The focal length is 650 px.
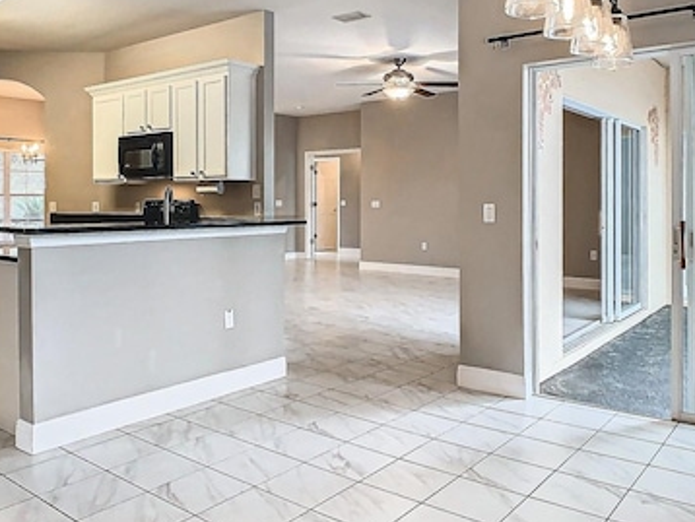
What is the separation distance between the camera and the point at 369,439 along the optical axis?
3.38 m

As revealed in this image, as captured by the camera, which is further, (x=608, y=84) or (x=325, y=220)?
(x=325, y=220)

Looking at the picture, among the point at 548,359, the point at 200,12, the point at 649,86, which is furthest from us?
the point at 649,86

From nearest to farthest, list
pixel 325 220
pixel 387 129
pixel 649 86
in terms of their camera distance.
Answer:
pixel 649 86 < pixel 387 129 < pixel 325 220

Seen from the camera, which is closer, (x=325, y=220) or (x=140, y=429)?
(x=140, y=429)

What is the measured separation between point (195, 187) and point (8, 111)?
5.73 meters

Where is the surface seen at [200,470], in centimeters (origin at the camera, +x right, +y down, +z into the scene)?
(-65, 92, 300)

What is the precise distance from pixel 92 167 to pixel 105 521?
17.3 ft

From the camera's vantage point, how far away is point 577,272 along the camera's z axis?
8857mm

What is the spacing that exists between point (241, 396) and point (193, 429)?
60 cm

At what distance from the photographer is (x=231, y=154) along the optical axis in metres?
5.49

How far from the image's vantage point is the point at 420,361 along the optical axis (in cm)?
495

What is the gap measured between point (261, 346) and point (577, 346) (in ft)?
8.49

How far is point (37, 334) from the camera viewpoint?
3193 millimetres

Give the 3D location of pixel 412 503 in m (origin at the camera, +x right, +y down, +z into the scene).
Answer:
(0.25, 0.95, 2.71)

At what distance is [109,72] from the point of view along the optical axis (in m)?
6.99

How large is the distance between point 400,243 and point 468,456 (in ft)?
25.2

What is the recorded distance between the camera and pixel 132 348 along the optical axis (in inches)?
142

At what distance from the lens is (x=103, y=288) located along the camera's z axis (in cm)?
344

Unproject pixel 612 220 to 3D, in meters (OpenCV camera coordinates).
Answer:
(2.49, -0.40, 6.20)

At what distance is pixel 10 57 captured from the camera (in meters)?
6.95

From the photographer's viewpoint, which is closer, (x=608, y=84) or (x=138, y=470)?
(x=138, y=470)

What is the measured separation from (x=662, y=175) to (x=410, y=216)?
162 inches
